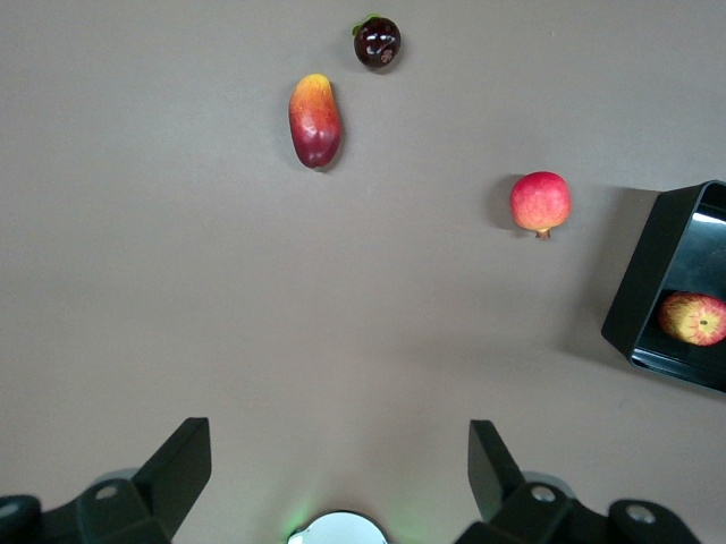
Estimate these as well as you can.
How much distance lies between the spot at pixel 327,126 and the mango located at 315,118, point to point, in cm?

1.7 cm.

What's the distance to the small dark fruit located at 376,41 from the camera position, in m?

0.555 m.

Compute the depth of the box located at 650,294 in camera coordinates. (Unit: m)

0.542 m.

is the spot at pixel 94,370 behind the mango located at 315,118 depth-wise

Yes.

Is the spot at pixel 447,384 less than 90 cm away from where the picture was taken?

Yes.

